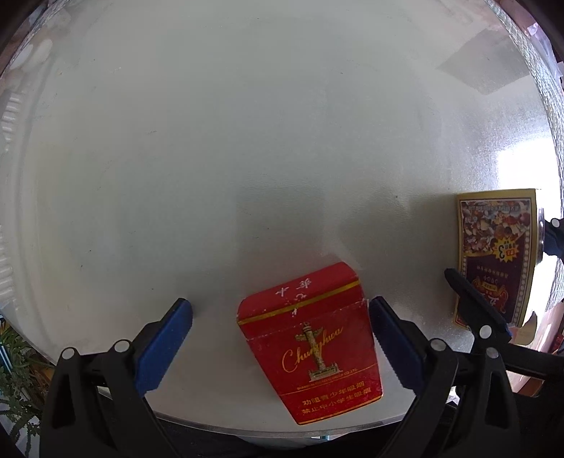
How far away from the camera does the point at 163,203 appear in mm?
107

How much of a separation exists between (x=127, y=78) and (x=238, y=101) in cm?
9.2

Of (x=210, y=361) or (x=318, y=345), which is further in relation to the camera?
(x=210, y=361)

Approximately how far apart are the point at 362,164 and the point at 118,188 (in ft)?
0.460

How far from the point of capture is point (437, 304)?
0.372 ft

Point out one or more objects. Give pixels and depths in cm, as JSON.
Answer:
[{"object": "cigarette pack", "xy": [311, 344], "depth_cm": 8.8}, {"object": "desk", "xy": [246, 138], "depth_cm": 10.5}]

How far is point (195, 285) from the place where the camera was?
0.110 metres

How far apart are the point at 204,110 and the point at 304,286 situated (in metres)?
0.104

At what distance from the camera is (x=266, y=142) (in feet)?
0.344

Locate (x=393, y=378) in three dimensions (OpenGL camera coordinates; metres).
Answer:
(0.081, -0.107, -0.118)

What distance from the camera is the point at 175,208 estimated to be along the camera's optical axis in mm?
107

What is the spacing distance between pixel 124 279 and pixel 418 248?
178 millimetres

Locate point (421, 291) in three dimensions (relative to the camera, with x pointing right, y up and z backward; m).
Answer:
(0.085, -0.038, -0.112)

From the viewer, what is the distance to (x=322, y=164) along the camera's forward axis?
106 millimetres

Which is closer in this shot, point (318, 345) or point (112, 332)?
point (318, 345)

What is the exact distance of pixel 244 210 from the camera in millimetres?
107

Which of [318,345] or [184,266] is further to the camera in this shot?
[184,266]

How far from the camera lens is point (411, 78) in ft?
0.333
